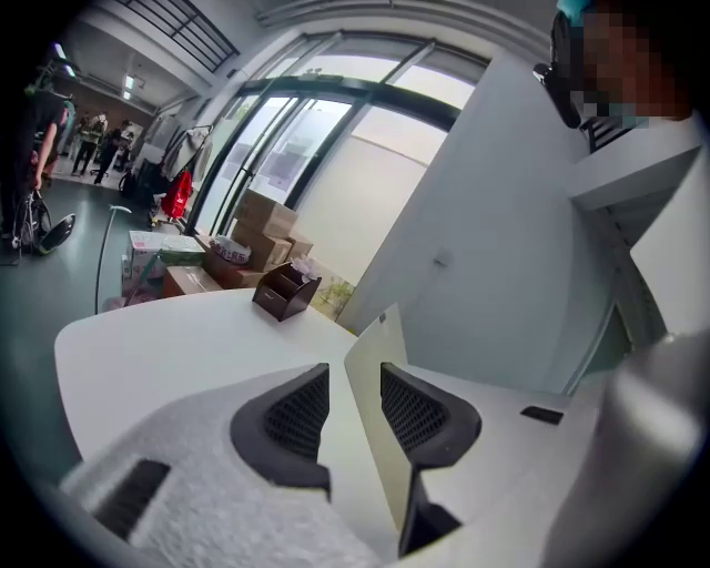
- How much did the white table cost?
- The price of the white table cannot be determined from the photo.
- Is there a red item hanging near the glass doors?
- Yes, there is.
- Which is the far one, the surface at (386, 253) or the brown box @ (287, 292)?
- The surface at (386, 253)
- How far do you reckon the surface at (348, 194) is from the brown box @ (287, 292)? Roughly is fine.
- 127 centimeters
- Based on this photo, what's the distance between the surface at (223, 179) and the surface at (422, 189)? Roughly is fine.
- 238 centimeters
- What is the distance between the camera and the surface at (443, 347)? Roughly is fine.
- 97 centimeters
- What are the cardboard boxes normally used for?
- Cardboard boxes are normally used for packing, storing and transporting goods.
